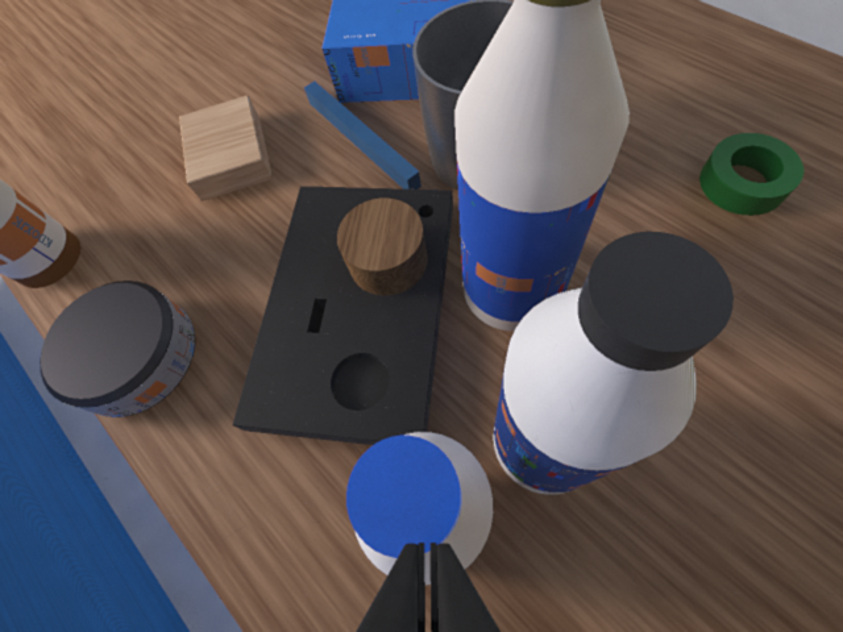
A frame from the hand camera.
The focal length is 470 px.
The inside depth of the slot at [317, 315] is 14 mm.
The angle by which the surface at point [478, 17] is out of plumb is 0 deg.
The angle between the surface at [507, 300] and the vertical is 0 deg.
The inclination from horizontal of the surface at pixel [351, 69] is 90 deg.
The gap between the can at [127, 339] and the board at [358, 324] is 48 mm.
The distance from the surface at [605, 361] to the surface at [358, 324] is 197 mm.
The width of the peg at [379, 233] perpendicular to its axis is 52 mm.
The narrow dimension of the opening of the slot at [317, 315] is 8 mm.
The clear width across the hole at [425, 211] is 11 mm.
